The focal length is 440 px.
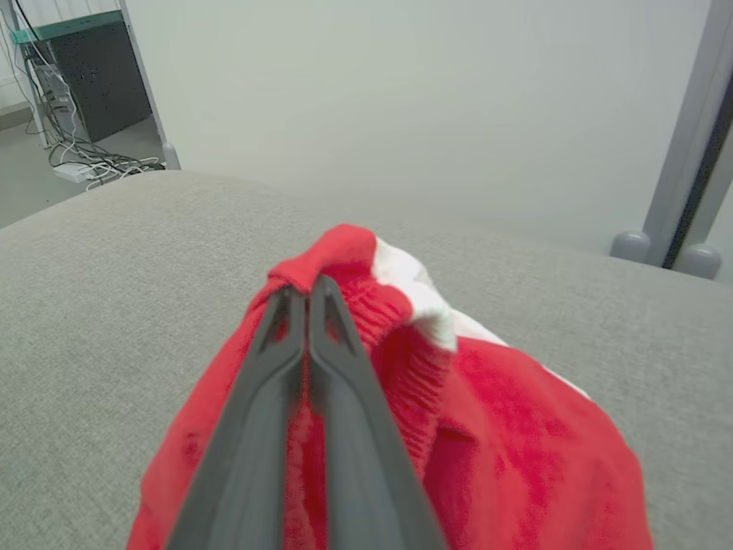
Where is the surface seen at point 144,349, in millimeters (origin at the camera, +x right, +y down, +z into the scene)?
(-135, 45, 246)

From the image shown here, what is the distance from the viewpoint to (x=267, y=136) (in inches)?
31.27

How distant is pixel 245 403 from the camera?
66mm

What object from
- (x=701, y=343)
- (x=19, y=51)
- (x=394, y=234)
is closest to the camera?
(x=701, y=343)

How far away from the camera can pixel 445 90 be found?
57.8 cm

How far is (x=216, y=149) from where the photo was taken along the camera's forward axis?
0.897 meters

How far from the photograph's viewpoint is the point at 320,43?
2.075ft

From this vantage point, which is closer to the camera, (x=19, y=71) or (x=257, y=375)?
(x=257, y=375)

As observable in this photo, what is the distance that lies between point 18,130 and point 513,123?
9.057 feet

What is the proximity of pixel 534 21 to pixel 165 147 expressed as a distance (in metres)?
0.838

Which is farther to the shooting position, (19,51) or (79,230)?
(19,51)

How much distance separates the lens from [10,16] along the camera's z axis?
139.9 cm

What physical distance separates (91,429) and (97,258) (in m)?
0.190

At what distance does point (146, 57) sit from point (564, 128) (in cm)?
83.1

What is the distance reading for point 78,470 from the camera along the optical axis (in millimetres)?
185

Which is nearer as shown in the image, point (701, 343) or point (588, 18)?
point (701, 343)

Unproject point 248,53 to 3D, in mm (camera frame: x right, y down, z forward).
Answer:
(-205, -385, 714)

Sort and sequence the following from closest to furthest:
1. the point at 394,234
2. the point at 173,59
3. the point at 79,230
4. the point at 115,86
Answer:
1. the point at 394,234
2. the point at 79,230
3. the point at 173,59
4. the point at 115,86

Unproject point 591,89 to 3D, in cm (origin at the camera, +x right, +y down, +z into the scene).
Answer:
(24.6, -20.5, 49.6)

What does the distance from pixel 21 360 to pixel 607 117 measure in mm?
595

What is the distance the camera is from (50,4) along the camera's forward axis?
2.116 meters

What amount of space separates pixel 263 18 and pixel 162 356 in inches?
24.64

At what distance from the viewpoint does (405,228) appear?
364 mm
